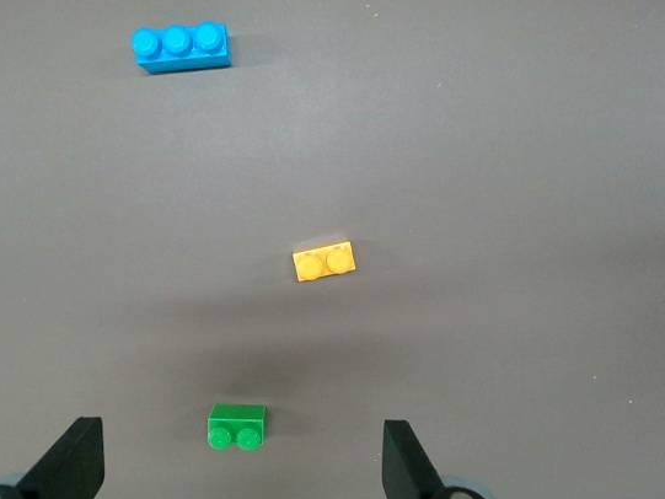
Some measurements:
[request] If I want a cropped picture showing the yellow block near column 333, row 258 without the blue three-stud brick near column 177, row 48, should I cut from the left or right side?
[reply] left
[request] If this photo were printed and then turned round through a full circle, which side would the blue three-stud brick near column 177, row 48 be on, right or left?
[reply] left
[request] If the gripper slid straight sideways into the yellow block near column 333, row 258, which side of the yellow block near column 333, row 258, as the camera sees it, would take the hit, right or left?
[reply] left
